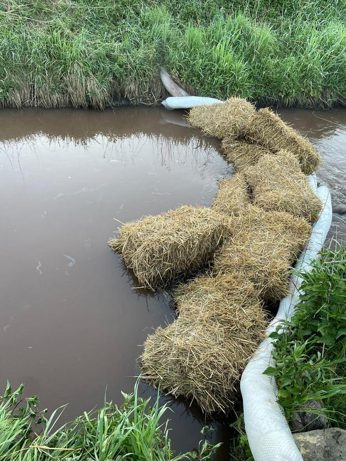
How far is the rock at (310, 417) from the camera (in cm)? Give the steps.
Edge pixels: (289, 421), (328, 420)
True span: about 24.1 cm
Span in pixels = sqrt((328 - 289)^2 + (421 - 420)^2) = 39 px
Focal length: about 360 px
Distance from the camera = focal length * true span / span in pixels = 360 * 24.1 / 39 = 222.5 cm
